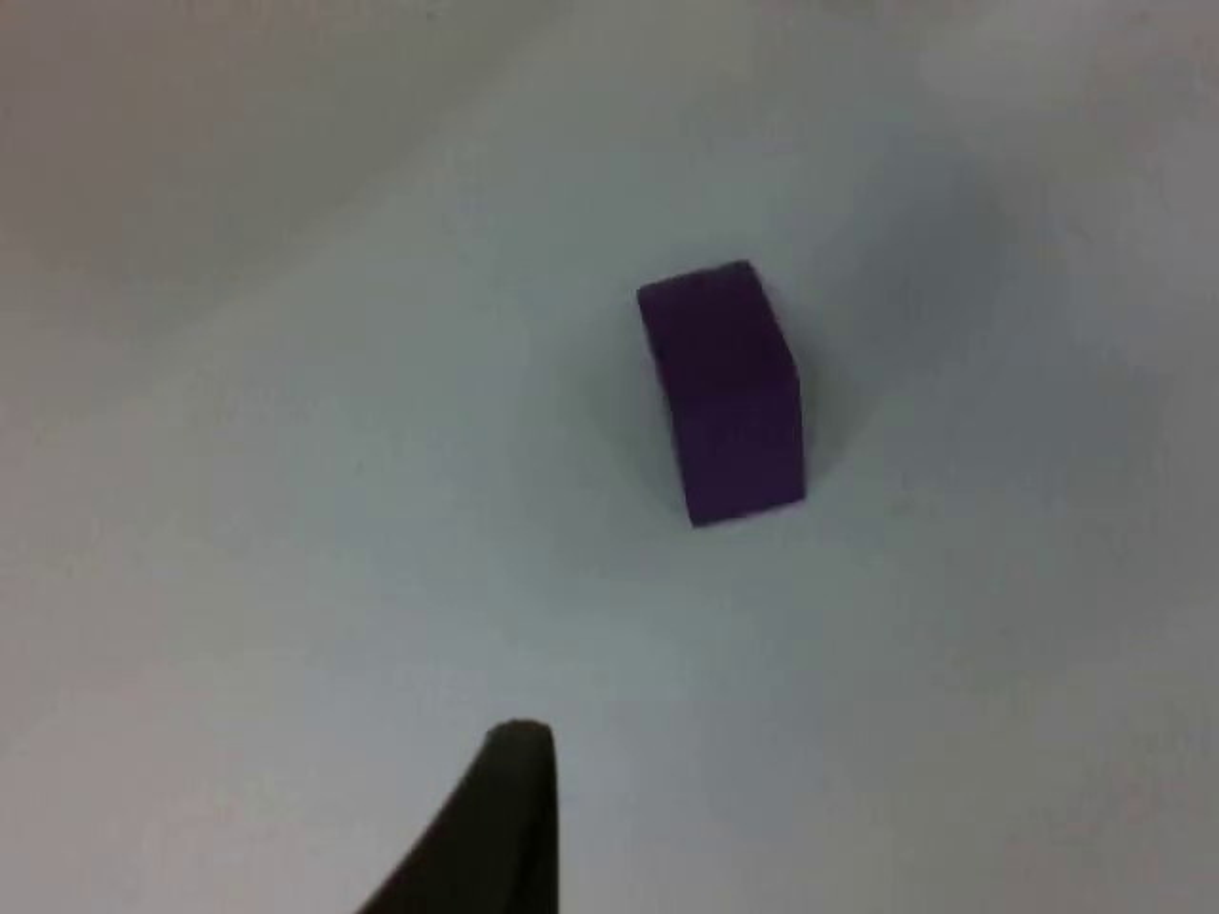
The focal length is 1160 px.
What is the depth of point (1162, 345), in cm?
28.8
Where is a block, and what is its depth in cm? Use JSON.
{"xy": [722, 389], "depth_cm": 25.0}
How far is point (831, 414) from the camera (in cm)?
28.6
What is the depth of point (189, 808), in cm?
28.3
